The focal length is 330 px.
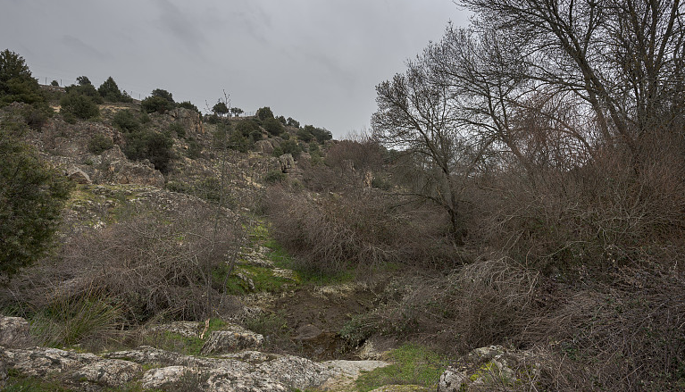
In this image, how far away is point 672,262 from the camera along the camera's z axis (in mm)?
3875

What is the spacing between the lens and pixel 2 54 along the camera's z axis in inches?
885

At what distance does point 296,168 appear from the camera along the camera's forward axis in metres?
25.1

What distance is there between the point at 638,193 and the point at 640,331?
124 inches

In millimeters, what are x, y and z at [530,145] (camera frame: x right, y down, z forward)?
(3464, -936, 6037)

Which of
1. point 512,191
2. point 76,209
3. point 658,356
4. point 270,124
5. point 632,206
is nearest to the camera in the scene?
point 658,356

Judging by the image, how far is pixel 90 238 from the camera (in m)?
7.59

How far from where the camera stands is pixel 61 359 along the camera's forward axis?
2.58 metres

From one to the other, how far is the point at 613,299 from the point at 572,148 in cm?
325

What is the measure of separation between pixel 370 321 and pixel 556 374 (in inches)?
199

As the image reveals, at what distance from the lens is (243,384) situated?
270 cm

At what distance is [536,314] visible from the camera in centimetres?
447

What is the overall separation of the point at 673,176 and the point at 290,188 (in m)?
11.5

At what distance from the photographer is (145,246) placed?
24.3ft

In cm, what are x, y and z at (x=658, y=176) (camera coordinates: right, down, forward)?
(484, -30, 500)

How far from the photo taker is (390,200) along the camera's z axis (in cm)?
1219

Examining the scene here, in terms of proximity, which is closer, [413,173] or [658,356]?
[658,356]

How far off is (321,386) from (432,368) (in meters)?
1.69

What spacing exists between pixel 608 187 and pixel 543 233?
118cm

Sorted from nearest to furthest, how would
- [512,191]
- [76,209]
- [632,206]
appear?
1. [632,206]
2. [512,191]
3. [76,209]

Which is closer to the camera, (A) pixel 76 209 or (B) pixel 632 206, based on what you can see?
(B) pixel 632 206

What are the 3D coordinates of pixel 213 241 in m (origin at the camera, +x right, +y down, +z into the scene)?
(-2.75, 0.97, 7.10)

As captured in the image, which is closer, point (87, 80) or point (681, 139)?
point (681, 139)
